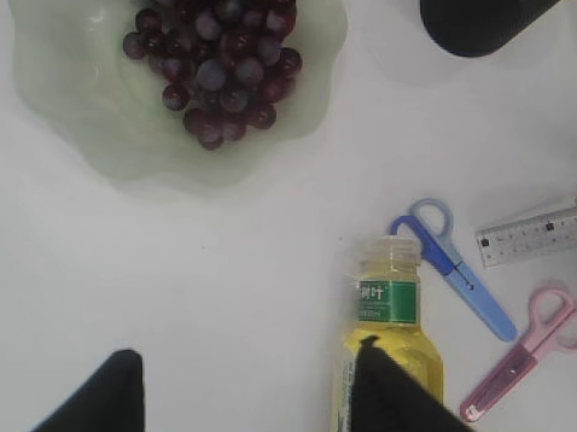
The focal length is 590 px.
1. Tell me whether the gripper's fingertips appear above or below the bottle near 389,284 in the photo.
Below.
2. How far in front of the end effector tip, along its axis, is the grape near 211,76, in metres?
0.283 metres.
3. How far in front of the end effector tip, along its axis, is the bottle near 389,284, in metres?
0.256 metres.
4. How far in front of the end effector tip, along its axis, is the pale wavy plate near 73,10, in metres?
0.346 metres.
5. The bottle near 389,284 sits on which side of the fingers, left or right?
Right.
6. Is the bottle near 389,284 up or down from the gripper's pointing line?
Down.
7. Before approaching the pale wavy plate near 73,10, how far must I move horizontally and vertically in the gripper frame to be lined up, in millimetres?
Left by 120 millimetres, up by 69 millimetres.
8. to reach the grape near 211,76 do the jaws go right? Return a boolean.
False
